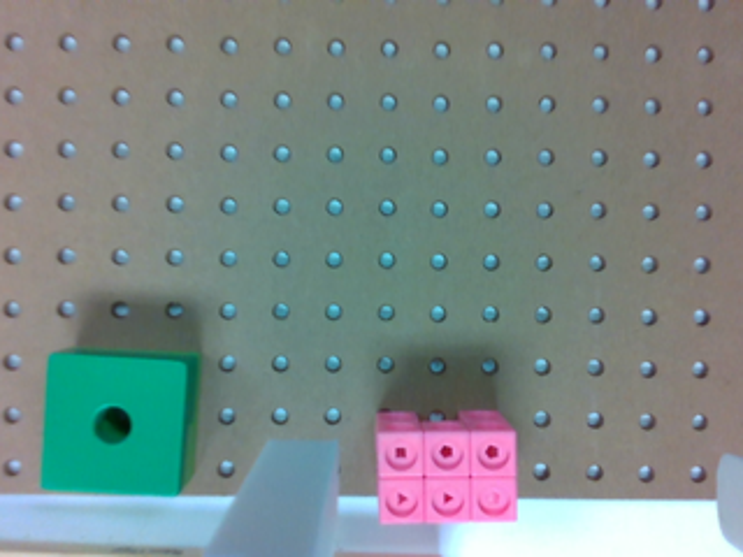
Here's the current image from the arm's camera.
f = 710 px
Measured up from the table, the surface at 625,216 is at zero inches.
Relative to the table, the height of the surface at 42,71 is zero inches.
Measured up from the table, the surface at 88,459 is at one inch.
